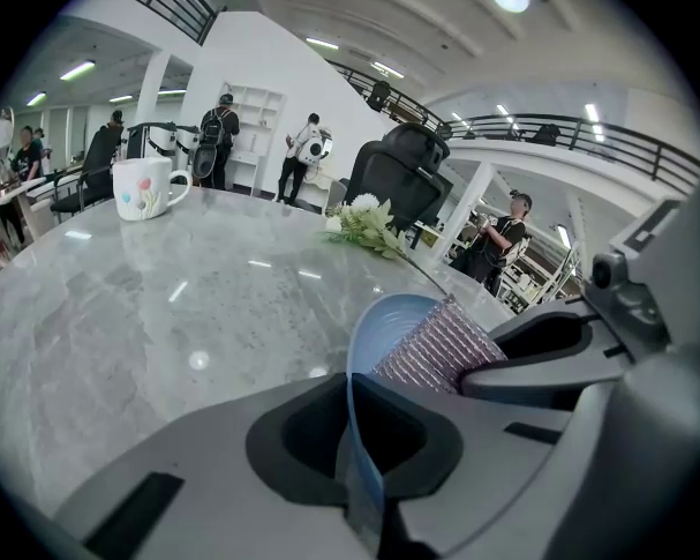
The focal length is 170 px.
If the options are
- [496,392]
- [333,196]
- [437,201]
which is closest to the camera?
[496,392]

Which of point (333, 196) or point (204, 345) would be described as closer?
point (204, 345)

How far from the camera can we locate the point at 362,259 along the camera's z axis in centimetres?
33.0

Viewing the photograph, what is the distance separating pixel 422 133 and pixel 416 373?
0.84m

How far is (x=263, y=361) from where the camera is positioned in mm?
112

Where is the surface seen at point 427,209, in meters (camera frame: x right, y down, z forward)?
(0.418, -0.385, 0.873)

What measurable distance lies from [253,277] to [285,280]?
3.7cm

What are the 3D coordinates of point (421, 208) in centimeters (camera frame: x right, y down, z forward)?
(37.3, -37.7, 84.6)

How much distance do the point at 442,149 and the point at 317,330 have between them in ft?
2.79

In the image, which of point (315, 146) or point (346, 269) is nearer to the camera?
point (346, 269)

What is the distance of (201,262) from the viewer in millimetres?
162

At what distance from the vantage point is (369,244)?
1.240ft

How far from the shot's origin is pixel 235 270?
0.18m

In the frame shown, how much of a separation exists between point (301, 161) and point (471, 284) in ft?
10.74

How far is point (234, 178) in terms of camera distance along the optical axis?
268.5 centimetres

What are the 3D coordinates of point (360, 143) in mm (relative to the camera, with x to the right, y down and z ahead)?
(205, -2624, 2893)

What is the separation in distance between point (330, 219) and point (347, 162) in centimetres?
343.0

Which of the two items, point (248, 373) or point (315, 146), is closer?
point (248, 373)

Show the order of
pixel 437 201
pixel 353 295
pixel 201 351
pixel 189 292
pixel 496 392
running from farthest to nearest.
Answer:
pixel 437 201
pixel 353 295
pixel 189 292
pixel 201 351
pixel 496 392

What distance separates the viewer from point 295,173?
2811 millimetres

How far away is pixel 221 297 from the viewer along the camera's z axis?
14.1 centimetres

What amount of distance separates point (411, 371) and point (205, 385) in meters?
0.14

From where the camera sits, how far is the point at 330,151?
287.6cm
